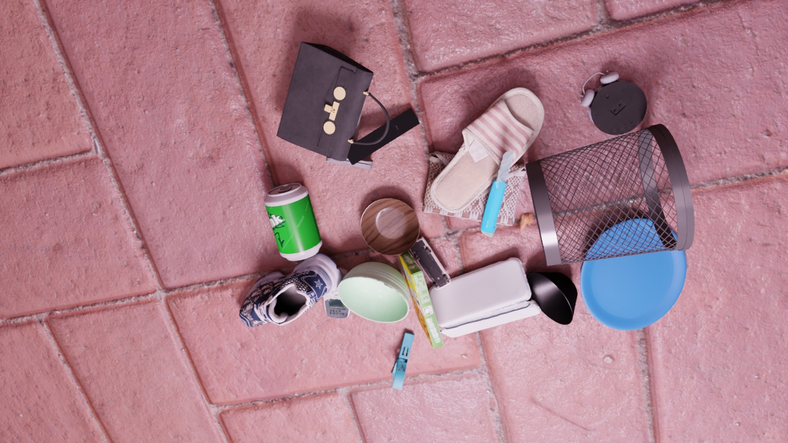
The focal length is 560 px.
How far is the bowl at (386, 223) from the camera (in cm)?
113.0
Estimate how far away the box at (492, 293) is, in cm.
116.7
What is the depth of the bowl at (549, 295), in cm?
112.7
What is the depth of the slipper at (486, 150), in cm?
101.5
